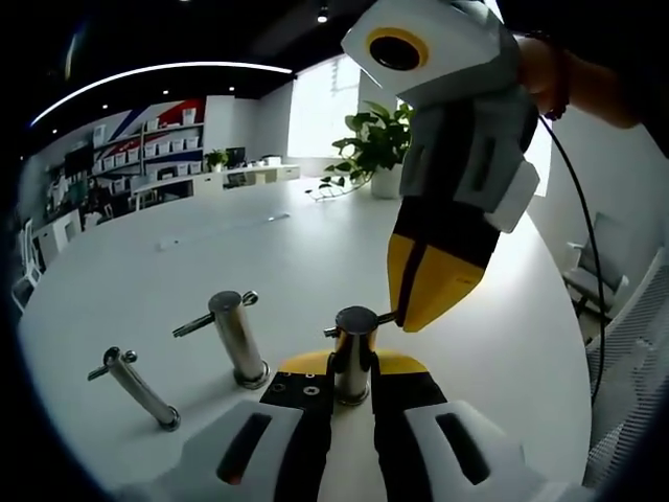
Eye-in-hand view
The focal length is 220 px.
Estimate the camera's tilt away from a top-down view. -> 66°.
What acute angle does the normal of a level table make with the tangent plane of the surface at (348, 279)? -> 90°.
